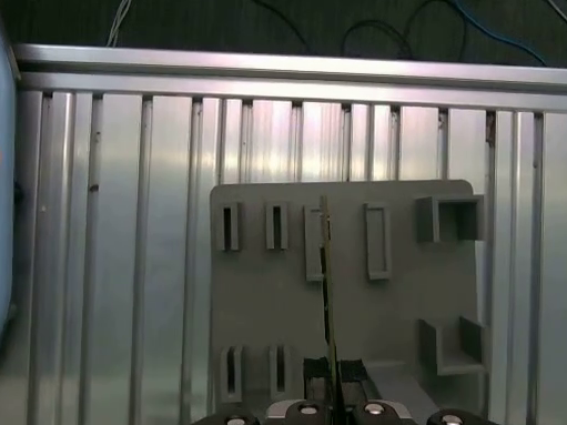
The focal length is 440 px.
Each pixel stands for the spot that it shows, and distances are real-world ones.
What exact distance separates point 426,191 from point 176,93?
214mm

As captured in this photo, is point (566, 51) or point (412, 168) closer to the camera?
point (412, 168)

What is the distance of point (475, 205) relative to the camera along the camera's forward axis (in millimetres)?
306

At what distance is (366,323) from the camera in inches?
13.43

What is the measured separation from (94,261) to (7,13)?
1189mm

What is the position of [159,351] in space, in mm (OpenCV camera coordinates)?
(-98, 109, 351)

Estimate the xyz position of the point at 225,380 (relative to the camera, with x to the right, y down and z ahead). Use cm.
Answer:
(-4.2, 12.2, 32.1)

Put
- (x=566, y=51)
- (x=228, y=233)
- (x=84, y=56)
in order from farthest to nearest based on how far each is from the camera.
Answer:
(x=566, y=51)
(x=84, y=56)
(x=228, y=233)

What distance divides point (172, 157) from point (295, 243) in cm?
12.0

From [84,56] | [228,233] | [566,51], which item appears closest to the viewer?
[228,233]

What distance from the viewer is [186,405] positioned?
35.0 cm

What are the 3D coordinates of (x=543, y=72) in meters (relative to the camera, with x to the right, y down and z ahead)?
(0.215, -0.116, 0.350)

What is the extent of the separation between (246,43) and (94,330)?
1.007 meters

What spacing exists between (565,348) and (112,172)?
0.392m

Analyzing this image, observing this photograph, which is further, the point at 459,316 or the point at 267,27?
the point at 267,27

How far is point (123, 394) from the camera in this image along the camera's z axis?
1.148ft

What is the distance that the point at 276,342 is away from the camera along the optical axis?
0.341 metres

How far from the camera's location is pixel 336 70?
35.2 cm

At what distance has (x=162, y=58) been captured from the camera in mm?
356

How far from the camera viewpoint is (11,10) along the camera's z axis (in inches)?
47.60

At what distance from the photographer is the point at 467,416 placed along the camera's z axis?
0.344 ft

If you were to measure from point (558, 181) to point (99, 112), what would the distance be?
0.380 meters
